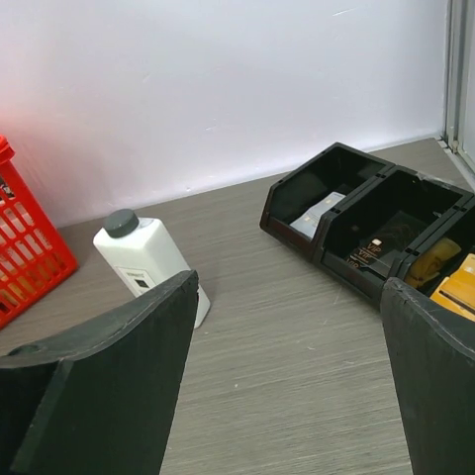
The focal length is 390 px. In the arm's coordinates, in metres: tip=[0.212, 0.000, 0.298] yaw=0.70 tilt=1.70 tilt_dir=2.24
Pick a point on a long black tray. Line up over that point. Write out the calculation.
Long black tray: pixel (392, 193)
Spot straight below the gripper: below the picture
Offset right in the picture ≈ 0.085 m
Offset up in the picture ≈ 0.349 m
Picture right, in the arm's axes = (cos(yaw), sin(yaw)) = (cos(0.70), sin(0.70)) = (0.765, 0.644)
Picture up, in the arm's axes = (-sin(yaw), cos(yaw)) = (-0.644, 0.765)
Move = offset right * picture right + offset up * picture up = 0.085 * (0.765, 0.644) + 0.349 * (-0.644, 0.765) = (-0.160, 0.322) m
Target = tip + move = (0.212, 0.000) + (-0.160, 0.322) = (0.052, 0.322) m
Distance to move = sqrt((-0.160)^2 + 0.322^2) = 0.360 m
Already lined up (within 0.02 m)? 0.360 >= 0.02, so no
